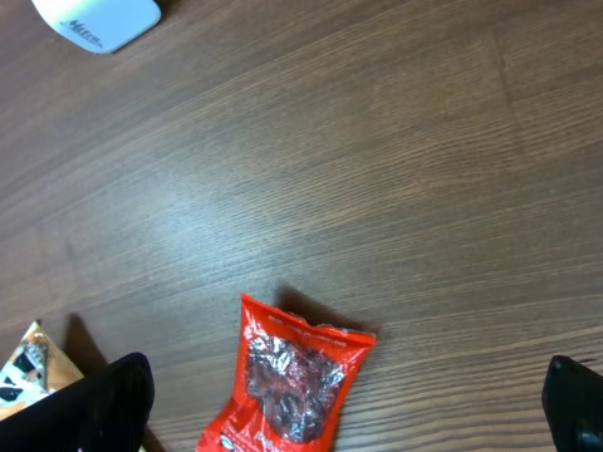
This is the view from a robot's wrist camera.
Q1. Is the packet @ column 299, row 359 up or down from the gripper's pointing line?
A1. down

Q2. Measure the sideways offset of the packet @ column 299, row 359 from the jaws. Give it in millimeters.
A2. left by 38 millimeters

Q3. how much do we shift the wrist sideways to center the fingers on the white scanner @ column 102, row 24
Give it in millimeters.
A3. left by 225 millimeters

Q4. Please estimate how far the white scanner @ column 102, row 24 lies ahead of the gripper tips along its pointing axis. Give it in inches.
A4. around 13.1 inches

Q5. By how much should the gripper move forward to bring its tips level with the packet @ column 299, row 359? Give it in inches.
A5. around 6.7 inches

